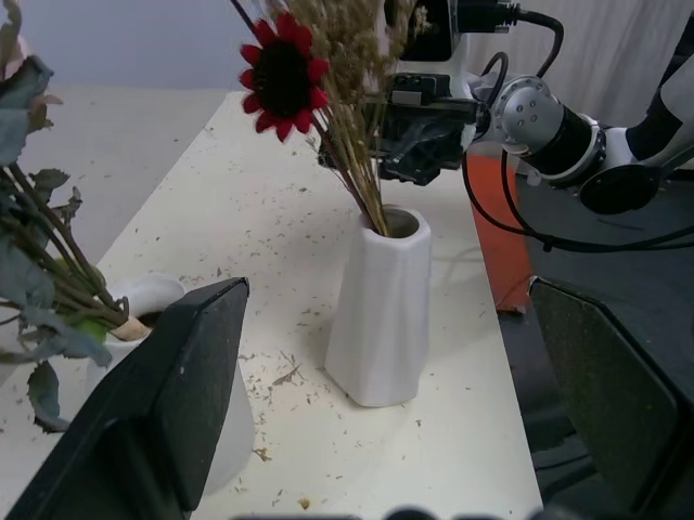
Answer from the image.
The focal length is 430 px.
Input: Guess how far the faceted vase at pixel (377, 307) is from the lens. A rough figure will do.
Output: Looks like 25 centimeters.
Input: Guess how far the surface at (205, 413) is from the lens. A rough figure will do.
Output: Looks like 8 centimeters.
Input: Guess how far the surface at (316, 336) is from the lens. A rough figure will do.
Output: Looks like 35 centimeters.
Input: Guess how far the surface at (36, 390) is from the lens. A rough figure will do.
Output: Looks like 13 centimeters.
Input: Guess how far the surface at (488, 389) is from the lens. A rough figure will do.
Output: Looks like 32 centimeters.
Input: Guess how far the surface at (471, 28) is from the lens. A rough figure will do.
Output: Looks like 25 centimeters.
